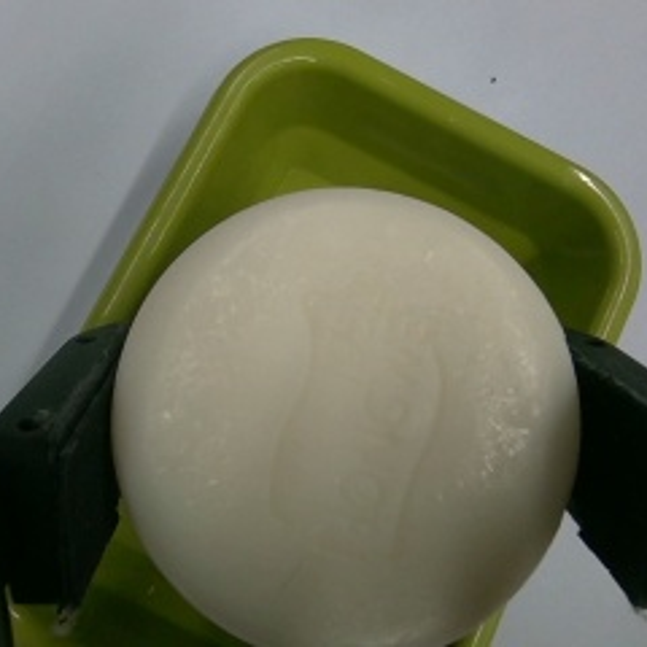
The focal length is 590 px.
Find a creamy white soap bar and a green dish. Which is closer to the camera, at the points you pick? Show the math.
Creamy white soap bar: at (346, 394), depth ≈ 7.3 cm
Green dish: at (316, 119), depth ≈ 13.3 cm
Depths: 7.3 < 13.3
Closer: creamy white soap bar
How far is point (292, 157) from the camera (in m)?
0.139
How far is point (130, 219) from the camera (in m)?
0.148
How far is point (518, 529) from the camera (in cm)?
7.3
